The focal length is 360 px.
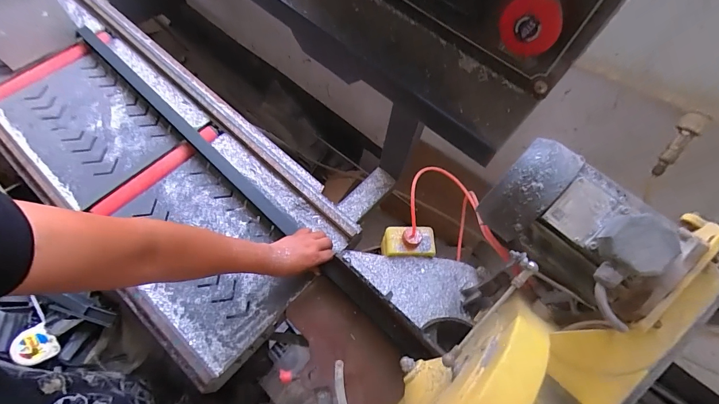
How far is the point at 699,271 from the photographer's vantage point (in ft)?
1.31

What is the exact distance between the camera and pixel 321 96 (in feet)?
4.69

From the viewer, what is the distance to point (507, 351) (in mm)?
373

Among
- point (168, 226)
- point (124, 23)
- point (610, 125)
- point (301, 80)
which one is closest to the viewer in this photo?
point (168, 226)

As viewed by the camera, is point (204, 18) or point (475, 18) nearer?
point (475, 18)

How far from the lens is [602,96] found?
26.80 inches

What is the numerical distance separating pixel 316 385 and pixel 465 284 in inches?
13.20

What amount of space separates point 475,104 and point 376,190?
0.55 m

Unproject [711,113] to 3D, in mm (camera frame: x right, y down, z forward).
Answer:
(548, -137, 552)

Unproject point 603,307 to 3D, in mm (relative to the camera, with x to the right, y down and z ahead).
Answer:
(273, 119, 397)

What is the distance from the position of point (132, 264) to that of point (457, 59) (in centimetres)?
39.2

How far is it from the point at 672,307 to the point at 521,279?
171 mm

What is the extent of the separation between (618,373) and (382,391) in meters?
0.35

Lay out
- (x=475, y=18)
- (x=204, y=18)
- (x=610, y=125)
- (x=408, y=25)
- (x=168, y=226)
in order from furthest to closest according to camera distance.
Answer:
1. (x=204, y=18)
2. (x=610, y=125)
3. (x=168, y=226)
4. (x=408, y=25)
5. (x=475, y=18)

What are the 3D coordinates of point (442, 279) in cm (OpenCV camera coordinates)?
(16.5, 15.3, 70.5)

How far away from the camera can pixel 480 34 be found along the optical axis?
0.29 m

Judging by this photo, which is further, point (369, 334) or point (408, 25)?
point (369, 334)

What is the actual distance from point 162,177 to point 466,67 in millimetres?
719

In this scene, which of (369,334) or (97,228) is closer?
(97,228)

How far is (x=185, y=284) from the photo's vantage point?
68.2 cm

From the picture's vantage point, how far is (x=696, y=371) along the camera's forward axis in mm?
988

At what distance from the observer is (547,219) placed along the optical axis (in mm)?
440

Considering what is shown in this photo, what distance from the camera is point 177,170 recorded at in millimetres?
795
